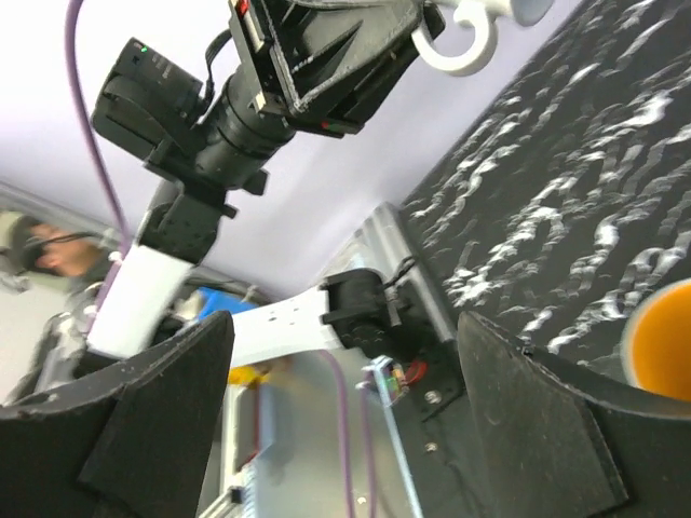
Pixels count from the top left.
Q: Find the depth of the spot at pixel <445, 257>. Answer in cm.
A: Depth: 58.4 cm.
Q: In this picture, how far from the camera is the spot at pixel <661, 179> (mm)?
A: Its depth is about 390 mm.
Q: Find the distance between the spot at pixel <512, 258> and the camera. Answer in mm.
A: Depth: 491 mm.
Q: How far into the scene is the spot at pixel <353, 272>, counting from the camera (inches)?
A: Around 19.6 in.
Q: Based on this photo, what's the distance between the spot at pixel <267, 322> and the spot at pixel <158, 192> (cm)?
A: Best guess: 20.4 cm.
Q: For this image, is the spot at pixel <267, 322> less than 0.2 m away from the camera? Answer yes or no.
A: No.
